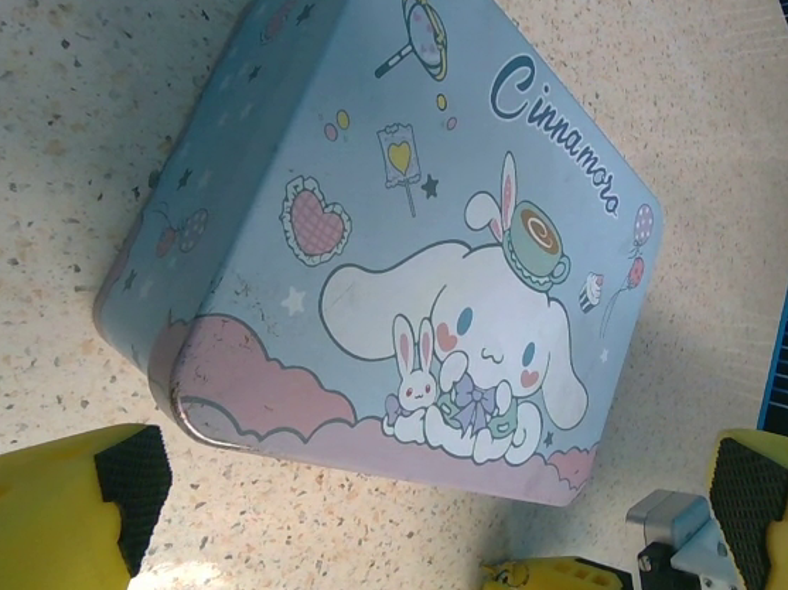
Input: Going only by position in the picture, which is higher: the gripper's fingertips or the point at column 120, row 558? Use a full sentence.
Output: The gripper's fingertips are higher in the picture.
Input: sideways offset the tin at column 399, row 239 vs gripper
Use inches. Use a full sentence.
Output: The left-right offset of the tin with respect to the end effector is 0.3 in left.
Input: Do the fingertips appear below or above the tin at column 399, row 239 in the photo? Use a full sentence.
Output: In the photo, the fingertips are below the tin at column 399, row 239.
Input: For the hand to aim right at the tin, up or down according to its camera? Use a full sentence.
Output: As shown by the wrist cam, the gripper reaches the tin in aim by moving up.
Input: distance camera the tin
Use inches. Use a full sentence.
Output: In this image, the depth of the tin is roughly 5.4 in.
